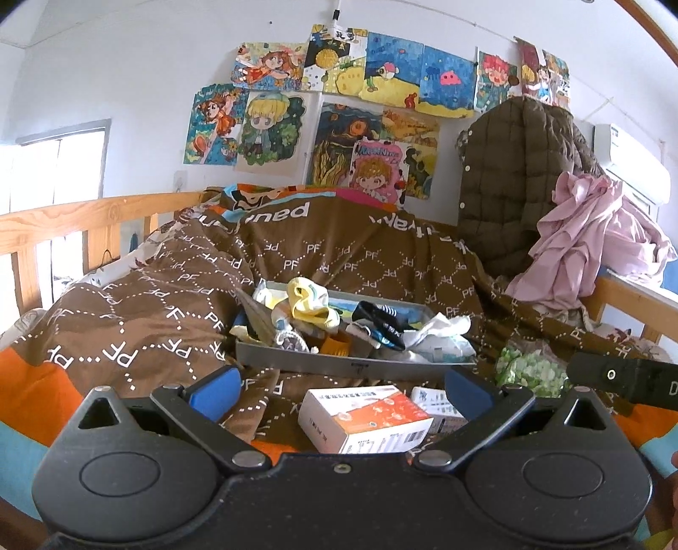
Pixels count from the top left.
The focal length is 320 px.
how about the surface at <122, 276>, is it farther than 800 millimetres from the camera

No.

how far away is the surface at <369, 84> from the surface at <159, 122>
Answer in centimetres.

Approximately 95.0 centimetres.

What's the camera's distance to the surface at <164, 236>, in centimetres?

I'd say 70.2 centimetres.

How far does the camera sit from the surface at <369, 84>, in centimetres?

The surface at <369, 84> sits about 113.0 centimetres away.

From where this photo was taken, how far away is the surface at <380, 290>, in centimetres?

The camera is 72.6 centimetres from the surface at <380, 290>.

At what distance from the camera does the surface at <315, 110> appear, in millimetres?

Looks like 1157 millimetres.

